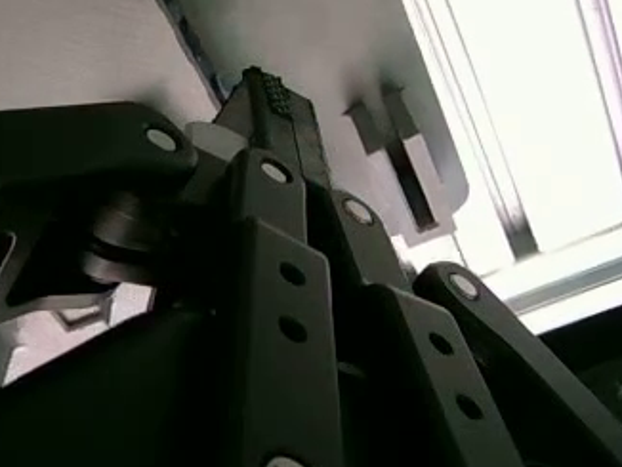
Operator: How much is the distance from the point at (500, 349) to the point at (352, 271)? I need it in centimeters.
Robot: Close to 2.5 cm.
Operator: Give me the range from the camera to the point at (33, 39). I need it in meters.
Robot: Depth: 0.191 m.
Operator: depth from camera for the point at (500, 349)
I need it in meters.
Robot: That's 0.118 m.
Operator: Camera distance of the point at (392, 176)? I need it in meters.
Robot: Its depth is about 0.204 m.
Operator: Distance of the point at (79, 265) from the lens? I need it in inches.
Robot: It's 4.3 in away.
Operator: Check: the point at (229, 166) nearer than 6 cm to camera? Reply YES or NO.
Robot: NO
